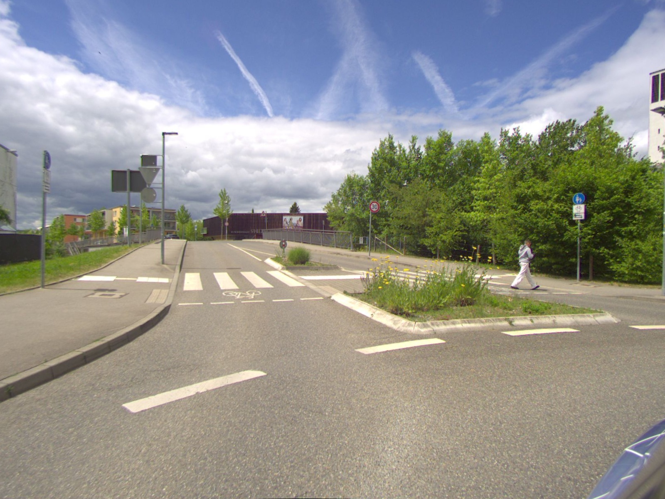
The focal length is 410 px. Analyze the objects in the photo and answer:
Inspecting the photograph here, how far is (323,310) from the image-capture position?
8.34m

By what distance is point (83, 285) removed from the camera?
10207mm

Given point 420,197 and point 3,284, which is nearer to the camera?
point 3,284

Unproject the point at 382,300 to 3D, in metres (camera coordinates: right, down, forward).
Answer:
(1.00, 0.98, 8.41)

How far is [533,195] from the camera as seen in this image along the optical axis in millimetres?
18090

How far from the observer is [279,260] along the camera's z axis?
58.4 ft

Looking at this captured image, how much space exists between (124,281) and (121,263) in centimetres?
432

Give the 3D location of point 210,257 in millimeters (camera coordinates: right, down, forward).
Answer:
(-6178, 399, 20465)

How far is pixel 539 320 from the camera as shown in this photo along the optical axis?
7660 mm

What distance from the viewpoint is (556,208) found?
16.3 metres

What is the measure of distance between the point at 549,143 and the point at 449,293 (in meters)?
25.5

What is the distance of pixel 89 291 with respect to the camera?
9.49 meters

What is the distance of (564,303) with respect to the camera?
30.2 ft

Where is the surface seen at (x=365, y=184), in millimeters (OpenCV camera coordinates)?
(2590, -4960, 32995)

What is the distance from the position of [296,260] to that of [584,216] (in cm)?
1114

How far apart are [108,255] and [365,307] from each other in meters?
13.3

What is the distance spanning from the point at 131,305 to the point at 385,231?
25.0 meters

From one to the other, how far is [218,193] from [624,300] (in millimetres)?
62628

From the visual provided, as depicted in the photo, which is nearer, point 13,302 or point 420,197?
point 13,302

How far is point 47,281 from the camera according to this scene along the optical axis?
33.8 feet

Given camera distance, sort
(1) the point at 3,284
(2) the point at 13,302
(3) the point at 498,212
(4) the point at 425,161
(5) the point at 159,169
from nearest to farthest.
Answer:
(2) the point at 13,302 → (1) the point at 3,284 → (5) the point at 159,169 → (3) the point at 498,212 → (4) the point at 425,161

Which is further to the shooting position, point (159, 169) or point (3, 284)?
point (159, 169)

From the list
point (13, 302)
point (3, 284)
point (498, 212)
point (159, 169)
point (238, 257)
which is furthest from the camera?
point (498, 212)
